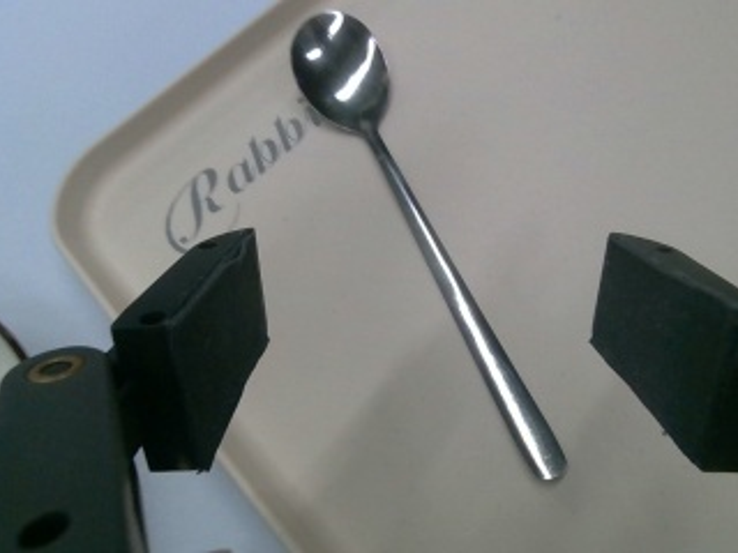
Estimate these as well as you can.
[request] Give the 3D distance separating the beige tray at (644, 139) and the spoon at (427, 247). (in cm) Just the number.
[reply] 8.5
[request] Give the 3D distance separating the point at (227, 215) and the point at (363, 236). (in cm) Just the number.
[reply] 5.4
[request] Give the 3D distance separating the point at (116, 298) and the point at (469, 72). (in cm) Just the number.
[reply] 15.7
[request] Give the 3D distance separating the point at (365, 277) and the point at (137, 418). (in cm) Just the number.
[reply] 9.9
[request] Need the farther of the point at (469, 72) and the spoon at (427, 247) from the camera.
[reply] point at (469, 72)
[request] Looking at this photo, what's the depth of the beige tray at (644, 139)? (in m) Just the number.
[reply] 0.169
